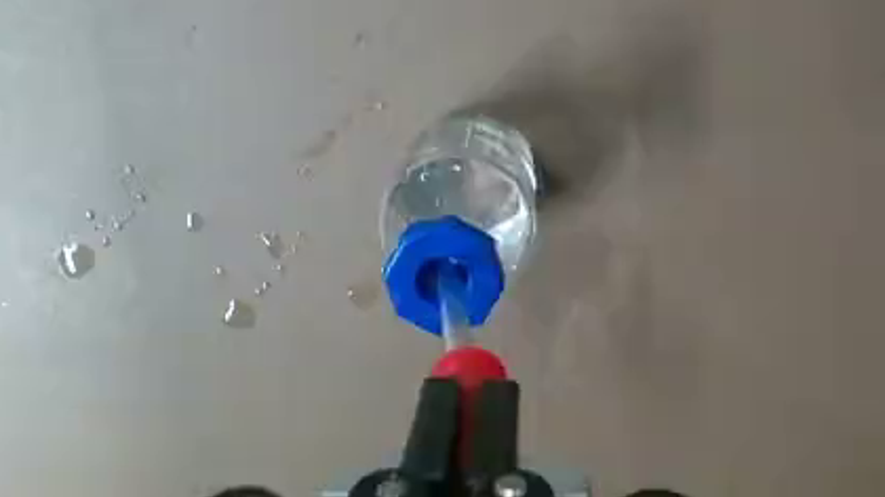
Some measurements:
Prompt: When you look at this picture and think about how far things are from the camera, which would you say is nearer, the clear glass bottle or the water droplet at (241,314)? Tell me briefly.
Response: The clear glass bottle, it seems.

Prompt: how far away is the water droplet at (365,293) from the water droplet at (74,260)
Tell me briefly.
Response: Around 5.1 inches, point to point.

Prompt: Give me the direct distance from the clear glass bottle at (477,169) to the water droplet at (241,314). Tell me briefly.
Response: Approximately 5.9 inches.

